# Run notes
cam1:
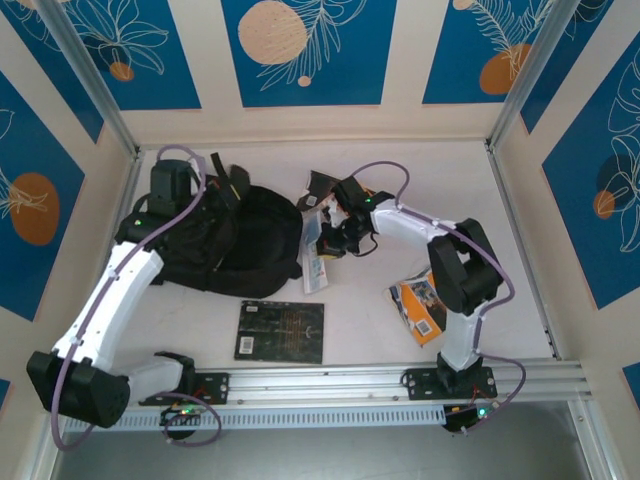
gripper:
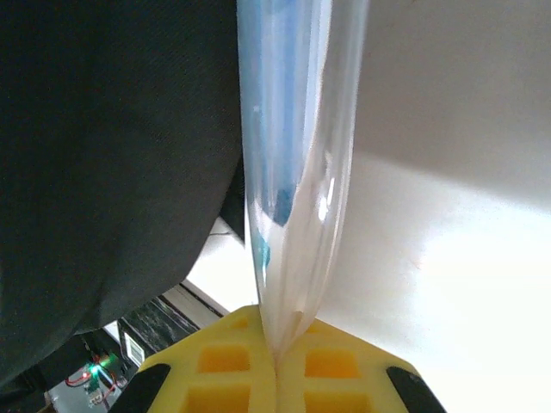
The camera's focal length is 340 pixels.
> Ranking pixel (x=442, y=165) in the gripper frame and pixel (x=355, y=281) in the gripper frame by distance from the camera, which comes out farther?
The more distant is pixel (x=355, y=281) in the gripper frame.
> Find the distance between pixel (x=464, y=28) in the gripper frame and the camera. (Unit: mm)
That's 95 millimetres.
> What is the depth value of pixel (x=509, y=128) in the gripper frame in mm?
Around 97 millimetres.
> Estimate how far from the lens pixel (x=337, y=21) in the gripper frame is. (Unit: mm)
Estimated at 109 millimetres.
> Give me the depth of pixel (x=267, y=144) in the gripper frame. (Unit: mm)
Maybe 130 millimetres.
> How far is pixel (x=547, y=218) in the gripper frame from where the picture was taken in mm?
Depth: 99 millimetres.
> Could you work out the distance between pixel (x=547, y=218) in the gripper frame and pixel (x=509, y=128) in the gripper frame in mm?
My estimate is 29 millimetres.
